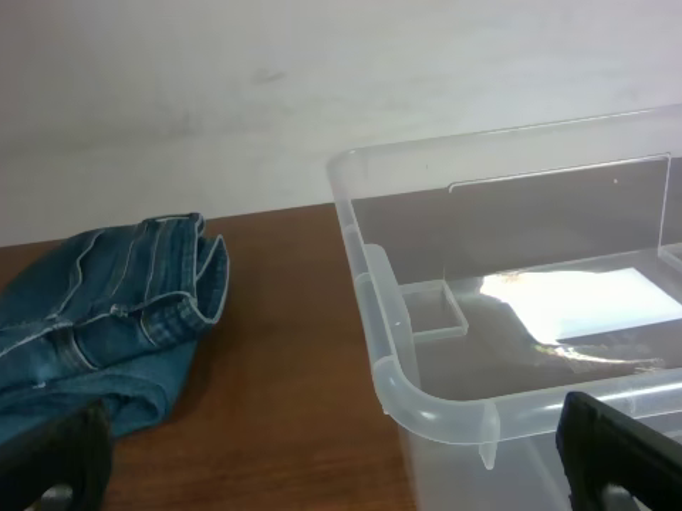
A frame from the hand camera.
1. Distance of the point at (351, 341) from the lens? A rough figure will do. Tell me briefly.
About 38 cm from the camera.
2. please estimate depth for the point at (245, 359)
A rough figure will do. Answer in a sentence.
I'd estimate 37 cm.
3. How far back from the point at (475, 488) is the point at (472, 298) along the optical axis? A rough figure will do. Tell me briefly.
Estimated 15 cm.
4. How far would I have to move to get from the point at (472, 298) to the point at (475, 488) in a straight line? A rough figure will do. Tell me briefly.
Around 18 cm.
5. Does the gap between the lens and the point at (452, 342) exceed 57 cm? (yes/no)
No
